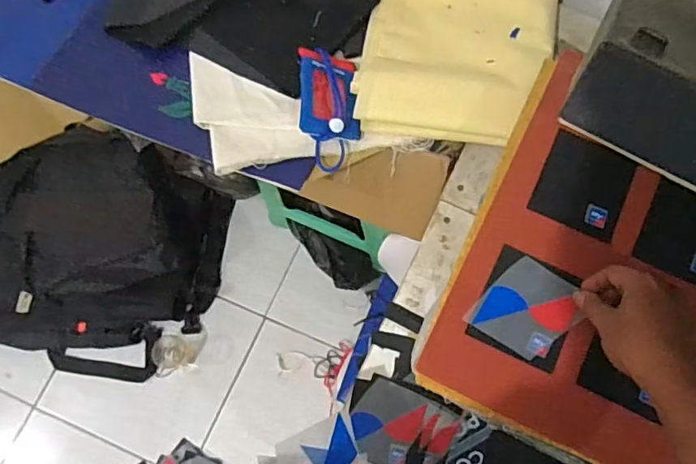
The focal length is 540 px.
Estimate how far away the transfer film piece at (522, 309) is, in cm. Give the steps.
Endpoints: (559, 275), (500, 347)
True size: about 8.9 cm
Apparent size = sqrt((559 - 500)^2 + (347 - 275)^2) = 93 px
Depth = focal length * true size / apparent size = 540 * 8.9 / 93 = 51.7 cm
